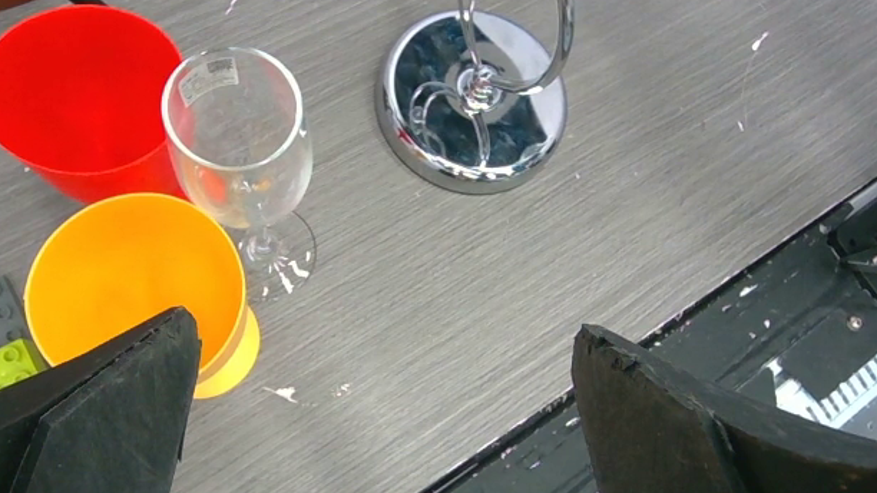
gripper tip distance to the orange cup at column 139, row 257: 18.3 cm.
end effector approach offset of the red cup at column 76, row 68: 17.8 cm.
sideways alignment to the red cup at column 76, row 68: Left: 15.2 cm.
